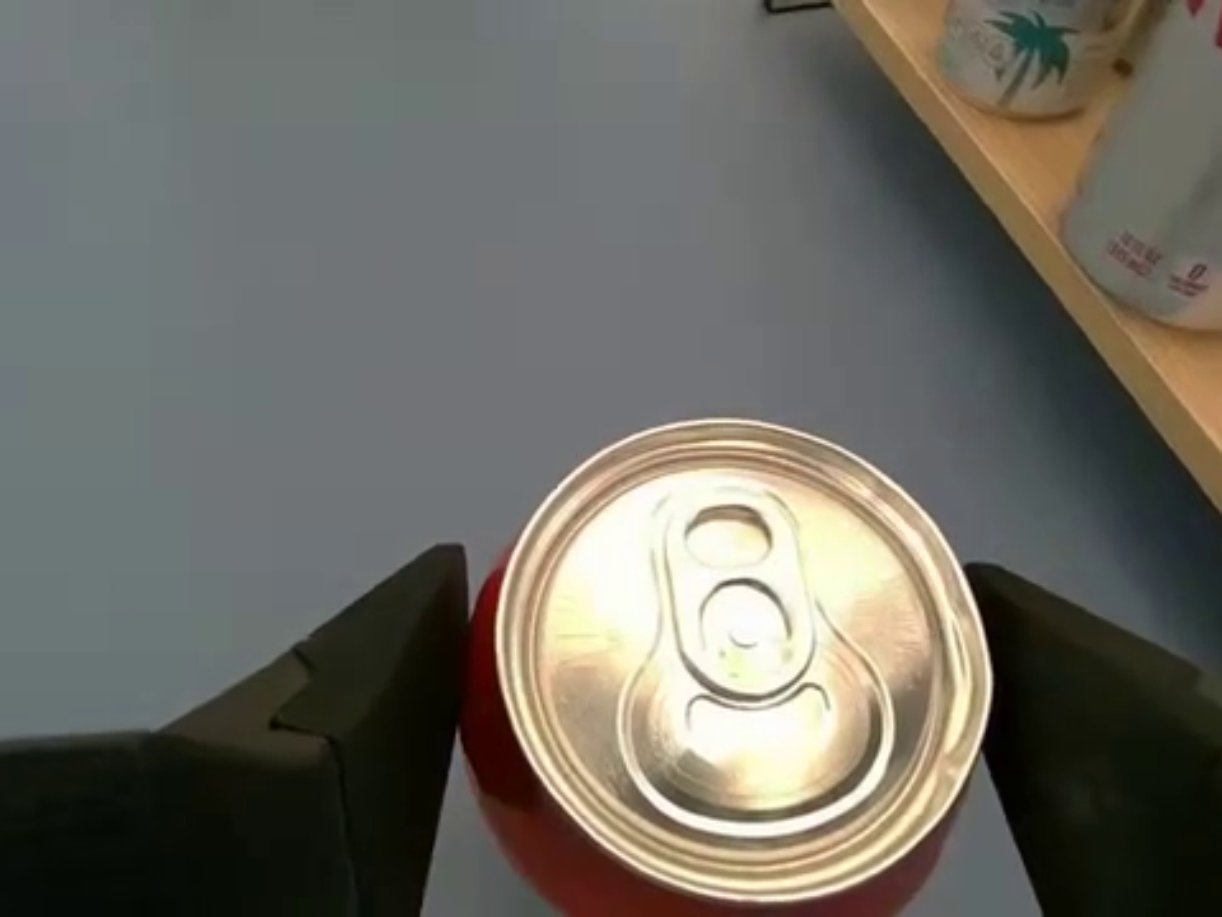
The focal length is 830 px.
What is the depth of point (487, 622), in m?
0.093
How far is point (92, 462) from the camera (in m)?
0.244
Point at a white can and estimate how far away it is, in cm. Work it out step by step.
Location: (1027, 49)
Edges: (938, 58), (1116, 58)
Apparent span = 1116 - 938 = 178 px
Real span ≈ 5.3 cm
Distance from the camera = focal length * real span / apparent span = 830 * 5.3 / 178 = 24.7 cm
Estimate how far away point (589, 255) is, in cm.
29.5
